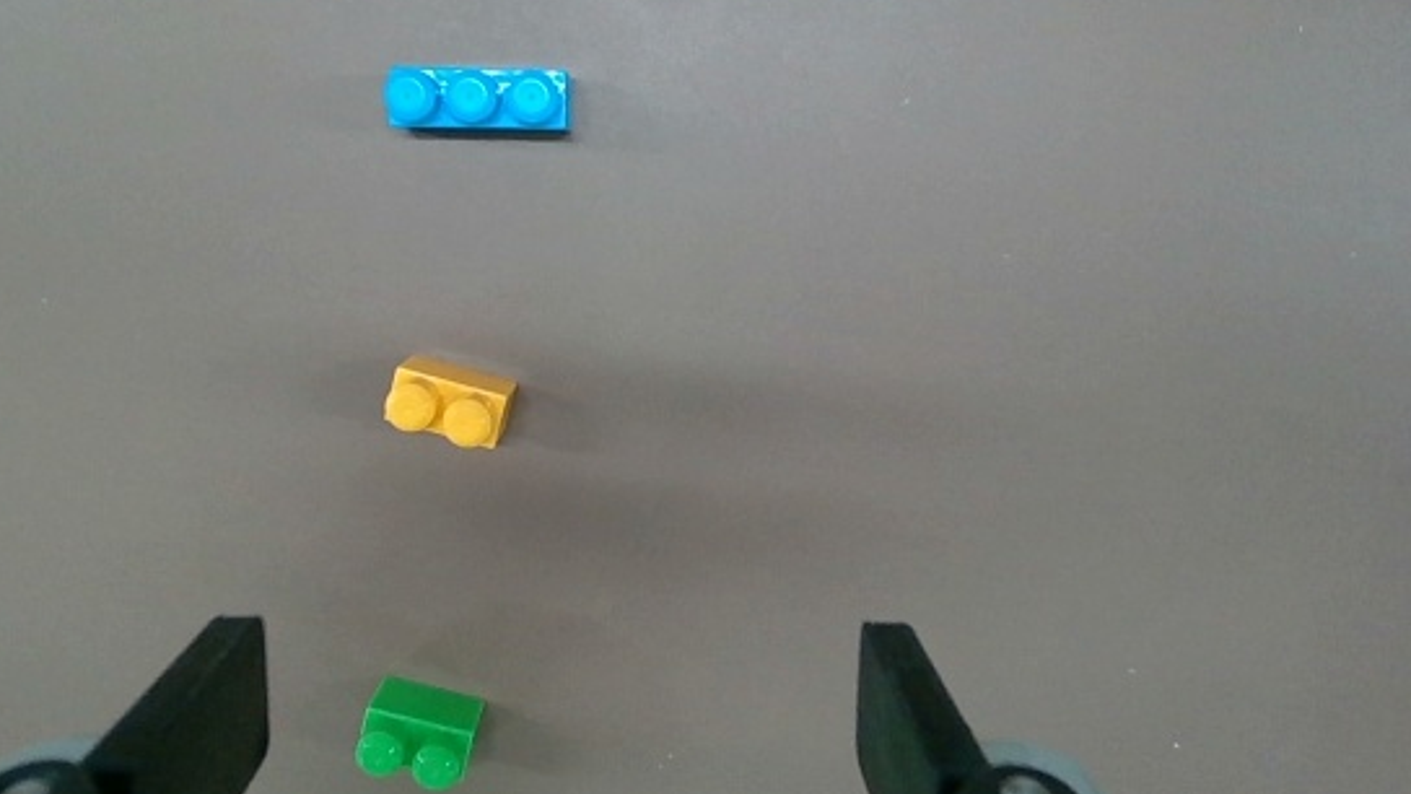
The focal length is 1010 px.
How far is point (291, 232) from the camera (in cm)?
57.8
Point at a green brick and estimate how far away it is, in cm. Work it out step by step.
Location: (421, 733)
Edge pixels: (364, 720), (472, 748)
Size in pixels = √((472 − 364)² + (748 − 720)²) = 112 px
Physical size ≈ 6.3 cm
Depth = focal length × physical size ÷ size in pixels = 1010 × 6.3 ÷ 112 = 56.8 cm
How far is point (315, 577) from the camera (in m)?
0.598
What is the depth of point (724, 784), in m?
0.606
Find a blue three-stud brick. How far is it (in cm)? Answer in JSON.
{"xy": [478, 99], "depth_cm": 52.1}
